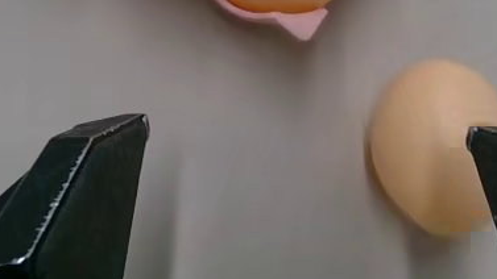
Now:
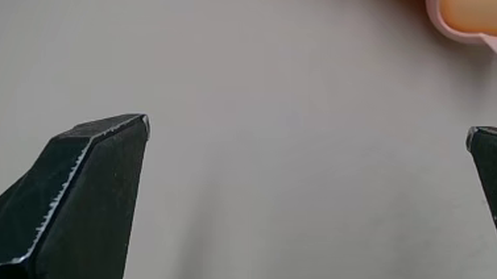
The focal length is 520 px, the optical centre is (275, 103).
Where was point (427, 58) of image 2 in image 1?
[215, 56]
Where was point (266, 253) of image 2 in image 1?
out of view
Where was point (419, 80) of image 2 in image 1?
[203, 94]
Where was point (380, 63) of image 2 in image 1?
[139, 78]
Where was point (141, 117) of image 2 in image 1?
on the gripper
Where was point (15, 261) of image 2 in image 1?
on the gripper
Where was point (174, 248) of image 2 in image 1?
out of view
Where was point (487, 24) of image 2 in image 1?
out of view
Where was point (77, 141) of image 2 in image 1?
on the gripper
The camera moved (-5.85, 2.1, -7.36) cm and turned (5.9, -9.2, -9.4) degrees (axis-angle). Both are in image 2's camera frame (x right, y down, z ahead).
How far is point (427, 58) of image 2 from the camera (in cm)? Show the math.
Match in image 1: (215, 56)
Lens distortion: small
Without the rotation = (215, 56) rotated by (-5.9, 9.2, 9.4) degrees = (303, 107)
Parallax in x = 303 − 427 = -124 px
Pixels from centre = 303 − 275 = 28 px
Depth = (focal length × move right − pixels from centre × move ahead) ÷ parallax = (520 × (-5.85) − 28 × (-7.36)) ÷ (-124) = (-3042 − (-206.08)) ÷ (-124) = -2835.92 ÷ (-124) = 22.9 cm
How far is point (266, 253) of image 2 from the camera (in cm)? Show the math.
Match in image 1: out of view, so can't triangulate
Estimated depth ≈ 17.9 cm
